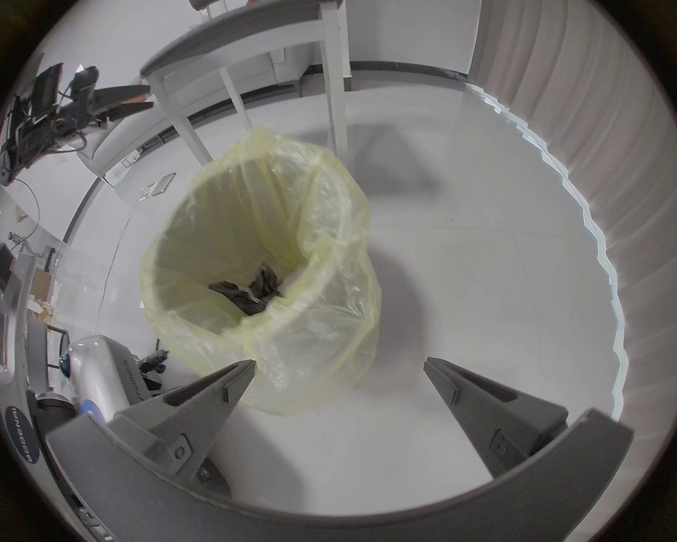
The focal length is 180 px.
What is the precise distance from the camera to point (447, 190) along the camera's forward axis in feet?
1.485

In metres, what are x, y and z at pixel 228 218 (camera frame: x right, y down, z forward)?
(-0.154, -0.075, 0.230)

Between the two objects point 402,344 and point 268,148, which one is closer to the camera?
point 268,148

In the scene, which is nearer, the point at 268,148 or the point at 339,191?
the point at 339,191

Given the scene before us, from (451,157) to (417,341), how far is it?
24.30 inches

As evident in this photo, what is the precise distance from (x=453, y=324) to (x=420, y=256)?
15.9cm

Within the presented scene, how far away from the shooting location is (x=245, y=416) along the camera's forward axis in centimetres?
28.2

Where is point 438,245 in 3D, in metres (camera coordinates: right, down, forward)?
(0.231, -0.060, 0.388)

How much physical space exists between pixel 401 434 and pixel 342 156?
1.966 feet

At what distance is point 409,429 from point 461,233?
44.1 cm

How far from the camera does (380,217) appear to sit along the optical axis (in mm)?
429

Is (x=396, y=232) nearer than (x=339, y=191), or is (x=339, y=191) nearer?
(x=339, y=191)

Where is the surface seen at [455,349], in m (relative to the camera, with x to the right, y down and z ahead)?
(0.229, 0.151, 0.302)

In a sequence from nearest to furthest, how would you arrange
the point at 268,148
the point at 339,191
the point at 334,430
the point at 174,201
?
the point at 339,191
the point at 268,148
the point at 334,430
the point at 174,201

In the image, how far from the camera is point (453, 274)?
35.9 cm

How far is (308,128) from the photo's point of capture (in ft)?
2.099

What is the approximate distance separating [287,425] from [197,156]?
60.8 centimetres

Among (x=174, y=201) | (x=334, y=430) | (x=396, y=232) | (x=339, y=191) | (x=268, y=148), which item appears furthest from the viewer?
(x=174, y=201)

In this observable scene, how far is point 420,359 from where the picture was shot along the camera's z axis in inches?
11.98

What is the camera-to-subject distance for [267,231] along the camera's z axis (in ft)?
0.894

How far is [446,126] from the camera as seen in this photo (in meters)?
0.605

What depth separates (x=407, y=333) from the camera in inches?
12.78

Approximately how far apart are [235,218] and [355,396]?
353 mm
